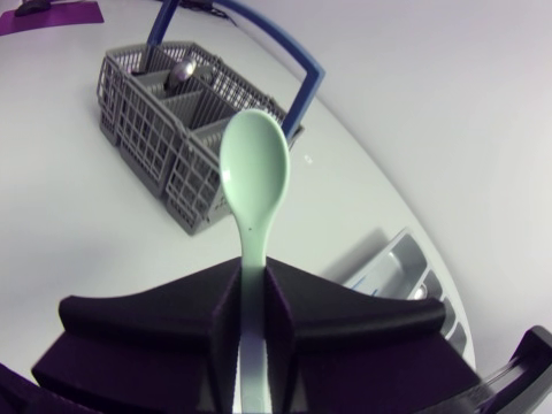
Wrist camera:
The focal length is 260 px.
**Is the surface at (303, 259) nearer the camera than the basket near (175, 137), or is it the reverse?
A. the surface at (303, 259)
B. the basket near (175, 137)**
B

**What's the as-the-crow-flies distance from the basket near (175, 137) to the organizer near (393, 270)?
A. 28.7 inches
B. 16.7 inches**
B

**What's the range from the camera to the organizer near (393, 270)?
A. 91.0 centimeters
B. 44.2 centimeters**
B

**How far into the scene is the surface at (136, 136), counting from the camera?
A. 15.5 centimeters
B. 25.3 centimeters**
B

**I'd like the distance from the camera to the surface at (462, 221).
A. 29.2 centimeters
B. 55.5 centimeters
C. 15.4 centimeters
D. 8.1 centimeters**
B

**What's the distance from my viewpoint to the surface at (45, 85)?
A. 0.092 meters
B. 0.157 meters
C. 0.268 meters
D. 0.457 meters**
C

